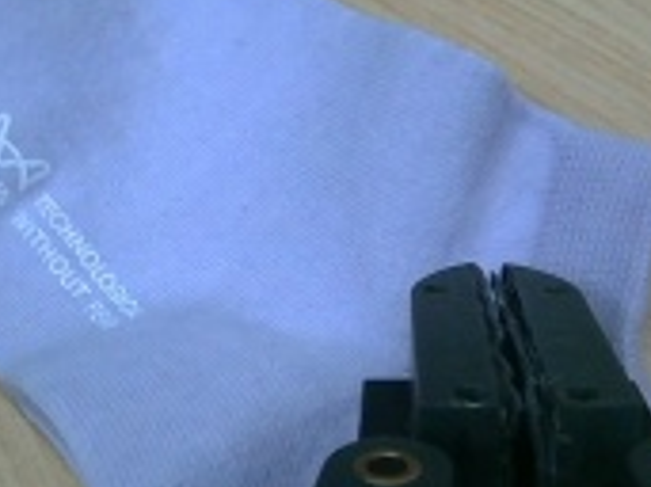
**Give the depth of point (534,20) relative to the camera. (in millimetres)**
148 millimetres

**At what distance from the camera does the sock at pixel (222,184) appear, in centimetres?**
12.7 centimetres

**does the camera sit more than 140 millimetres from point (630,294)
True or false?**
False

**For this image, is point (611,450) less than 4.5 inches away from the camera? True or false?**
True

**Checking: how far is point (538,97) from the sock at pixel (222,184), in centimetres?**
5.5 centimetres

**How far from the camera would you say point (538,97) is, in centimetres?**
13.9 centimetres

